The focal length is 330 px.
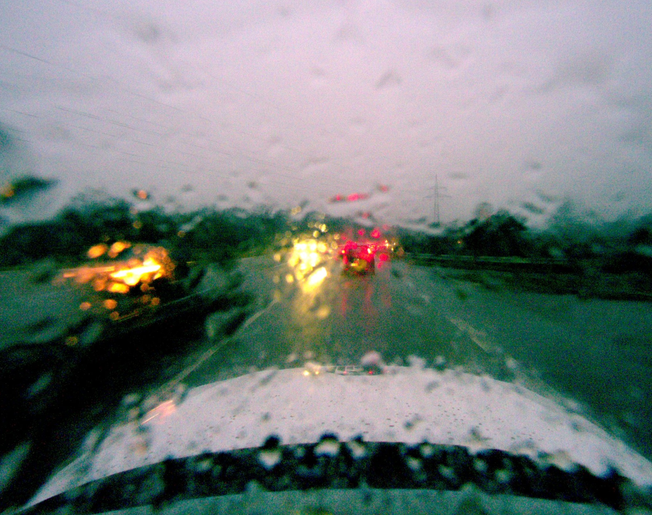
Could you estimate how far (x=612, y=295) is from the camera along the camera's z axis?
9347 millimetres

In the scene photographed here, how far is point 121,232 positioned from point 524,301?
5235 cm

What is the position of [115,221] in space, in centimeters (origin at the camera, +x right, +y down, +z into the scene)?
(-2895, -514, 4818)

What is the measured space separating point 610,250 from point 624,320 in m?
17.1

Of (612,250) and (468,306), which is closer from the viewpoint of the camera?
(468,306)

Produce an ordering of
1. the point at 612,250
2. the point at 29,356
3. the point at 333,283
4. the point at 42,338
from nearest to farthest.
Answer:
the point at 29,356
the point at 42,338
the point at 333,283
the point at 612,250

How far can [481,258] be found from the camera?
1906cm

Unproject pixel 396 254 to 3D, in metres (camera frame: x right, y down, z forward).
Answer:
(6.28, -0.29, 28.82)

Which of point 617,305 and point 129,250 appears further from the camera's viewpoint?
point 129,250

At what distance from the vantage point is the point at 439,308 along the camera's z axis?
7.43m

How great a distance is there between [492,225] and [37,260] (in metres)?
49.1

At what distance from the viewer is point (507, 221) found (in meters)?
26.4

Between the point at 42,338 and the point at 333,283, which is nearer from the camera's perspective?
the point at 42,338

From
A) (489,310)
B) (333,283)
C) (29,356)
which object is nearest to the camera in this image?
(29,356)

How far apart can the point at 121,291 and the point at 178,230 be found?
45.2 meters

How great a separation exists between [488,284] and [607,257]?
14310 millimetres

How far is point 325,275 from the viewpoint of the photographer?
13673mm

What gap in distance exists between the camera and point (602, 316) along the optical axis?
676 centimetres

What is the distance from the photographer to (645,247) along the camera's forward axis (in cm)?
1831

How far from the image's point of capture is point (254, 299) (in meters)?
8.47

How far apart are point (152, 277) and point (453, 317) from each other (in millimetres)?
9154

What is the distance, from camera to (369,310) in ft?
23.5

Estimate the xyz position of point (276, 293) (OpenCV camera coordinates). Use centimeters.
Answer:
(-133, 96, 950)
